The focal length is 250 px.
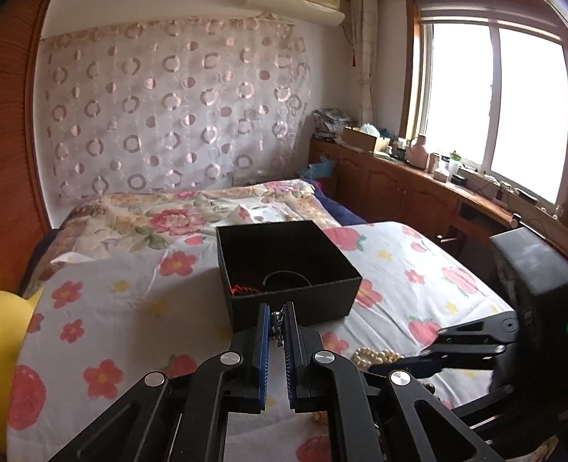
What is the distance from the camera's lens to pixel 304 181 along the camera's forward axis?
150.9 centimetres

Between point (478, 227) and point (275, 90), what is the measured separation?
6.016 ft

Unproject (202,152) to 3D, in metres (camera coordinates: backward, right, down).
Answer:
(-1.884, -0.672, -0.666)

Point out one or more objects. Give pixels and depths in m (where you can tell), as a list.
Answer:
- black box (288, 289)
- wooden cabinet (415, 193): 1.358 m

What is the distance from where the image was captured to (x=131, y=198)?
3.669 feet

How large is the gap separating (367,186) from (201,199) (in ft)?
3.874

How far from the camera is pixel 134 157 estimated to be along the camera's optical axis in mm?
1622

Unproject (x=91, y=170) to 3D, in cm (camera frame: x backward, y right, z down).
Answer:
(-147.1, -153.9, -52.2)

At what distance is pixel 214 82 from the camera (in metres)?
1.644

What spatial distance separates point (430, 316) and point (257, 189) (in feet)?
3.990

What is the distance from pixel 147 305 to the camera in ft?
0.769

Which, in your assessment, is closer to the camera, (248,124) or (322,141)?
(248,124)

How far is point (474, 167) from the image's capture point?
1.330 meters

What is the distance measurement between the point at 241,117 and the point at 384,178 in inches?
48.68

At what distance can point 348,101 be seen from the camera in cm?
212.9

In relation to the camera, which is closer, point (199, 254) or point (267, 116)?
point (199, 254)

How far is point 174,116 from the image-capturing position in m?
1.637
